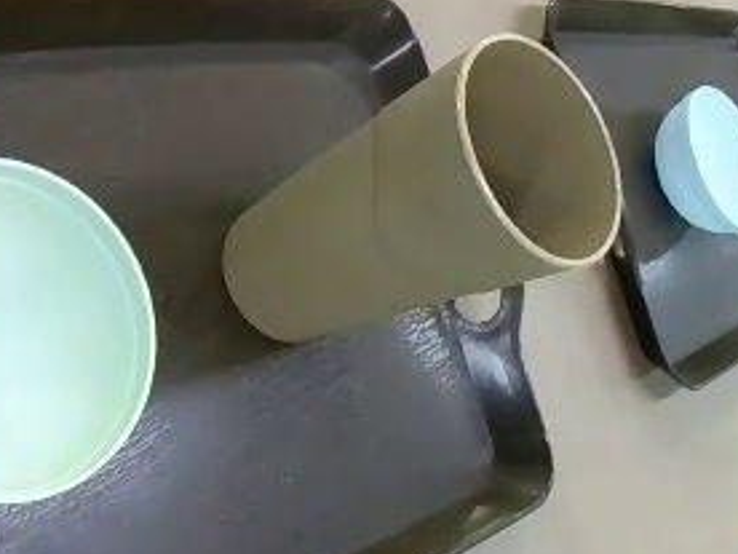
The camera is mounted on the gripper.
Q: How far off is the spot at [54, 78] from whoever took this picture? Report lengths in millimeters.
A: 411 mm
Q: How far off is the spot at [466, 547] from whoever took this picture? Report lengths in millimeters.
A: 490 mm
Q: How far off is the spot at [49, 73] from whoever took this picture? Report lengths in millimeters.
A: 409 mm
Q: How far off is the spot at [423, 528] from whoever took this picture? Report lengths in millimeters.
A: 493 mm
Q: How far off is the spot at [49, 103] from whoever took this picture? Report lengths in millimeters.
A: 406 mm
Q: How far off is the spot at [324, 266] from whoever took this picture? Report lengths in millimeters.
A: 391 mm
